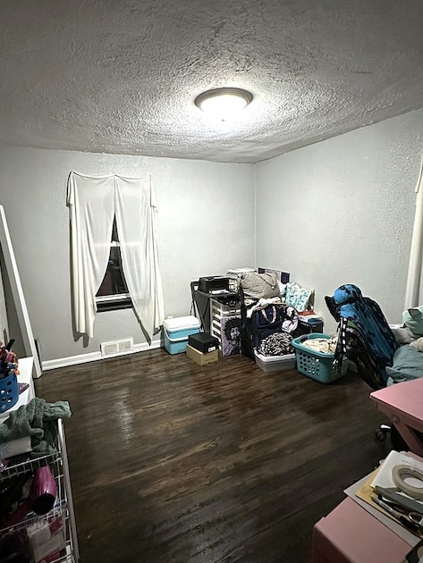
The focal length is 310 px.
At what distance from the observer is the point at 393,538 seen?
92 centimetres

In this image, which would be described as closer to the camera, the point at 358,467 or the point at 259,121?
the point at 358,467

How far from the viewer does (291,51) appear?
1.59 metres

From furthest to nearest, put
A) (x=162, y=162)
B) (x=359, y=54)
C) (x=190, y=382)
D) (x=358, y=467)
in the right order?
1. (x=162, y=162)
2. (x=190, y=382)
3. (x=358, y=467)
4. (x=359, y=54)

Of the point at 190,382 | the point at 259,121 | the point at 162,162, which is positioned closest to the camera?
the point at 259,121

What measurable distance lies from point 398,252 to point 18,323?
3751 mm

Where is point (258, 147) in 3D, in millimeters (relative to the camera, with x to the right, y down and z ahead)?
(518, -1515, 3534)

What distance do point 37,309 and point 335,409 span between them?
307cm

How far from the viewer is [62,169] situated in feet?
10.5

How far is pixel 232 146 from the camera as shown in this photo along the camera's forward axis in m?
3.35

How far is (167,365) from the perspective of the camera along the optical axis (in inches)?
139

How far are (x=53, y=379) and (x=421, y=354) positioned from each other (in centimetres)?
329

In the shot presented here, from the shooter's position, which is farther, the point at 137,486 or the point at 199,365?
the point at 199,365

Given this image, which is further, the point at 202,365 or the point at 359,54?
the point at 202,365

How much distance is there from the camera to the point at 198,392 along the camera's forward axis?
2948mm

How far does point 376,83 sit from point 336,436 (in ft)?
7.88

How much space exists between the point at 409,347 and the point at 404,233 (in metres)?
1.01

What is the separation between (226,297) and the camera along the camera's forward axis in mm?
3753

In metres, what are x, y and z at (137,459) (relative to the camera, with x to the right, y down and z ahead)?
(-0.51, 1.19, 2.11)

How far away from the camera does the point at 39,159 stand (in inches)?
121

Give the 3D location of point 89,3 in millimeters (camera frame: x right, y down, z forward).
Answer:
(-471, -1075, 1133)

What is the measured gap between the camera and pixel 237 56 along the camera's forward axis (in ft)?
5.21

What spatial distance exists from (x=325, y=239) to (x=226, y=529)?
2843 mm
